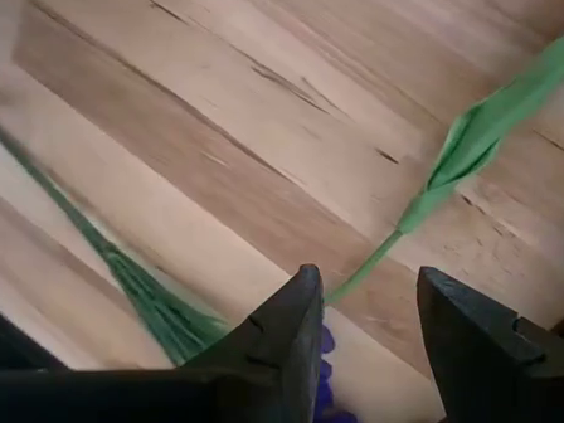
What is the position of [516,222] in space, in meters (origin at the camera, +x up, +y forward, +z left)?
(-0.005, 0.163, -0.100)

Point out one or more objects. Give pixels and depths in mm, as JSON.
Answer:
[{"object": "orange flower", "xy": [481, 115], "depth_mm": 140}]

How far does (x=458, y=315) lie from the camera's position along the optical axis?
7.4 cm

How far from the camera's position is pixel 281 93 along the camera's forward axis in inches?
7.39

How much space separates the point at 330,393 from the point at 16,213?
8.99 inches

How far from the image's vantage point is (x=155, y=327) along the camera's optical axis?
0.798 ft

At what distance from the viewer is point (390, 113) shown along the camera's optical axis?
0.559 feet

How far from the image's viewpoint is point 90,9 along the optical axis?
21.3 cm

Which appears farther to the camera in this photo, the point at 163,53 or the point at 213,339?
the point at 213,339

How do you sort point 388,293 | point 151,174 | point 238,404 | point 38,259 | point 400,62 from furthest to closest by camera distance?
point 38,259 > point 151,174 > point 388,293 > point 400,62 > point 238,404

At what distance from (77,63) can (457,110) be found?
0.193 meters

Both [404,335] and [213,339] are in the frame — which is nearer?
[404,335]

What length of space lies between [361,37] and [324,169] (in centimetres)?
6.0

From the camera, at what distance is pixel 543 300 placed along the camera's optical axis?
168 mm

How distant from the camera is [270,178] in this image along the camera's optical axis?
20.4cm

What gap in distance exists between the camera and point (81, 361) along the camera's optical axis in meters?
0.316

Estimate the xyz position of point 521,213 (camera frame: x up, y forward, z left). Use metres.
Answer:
(-0.001, 0.161, -0.102)

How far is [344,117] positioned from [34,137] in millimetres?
187
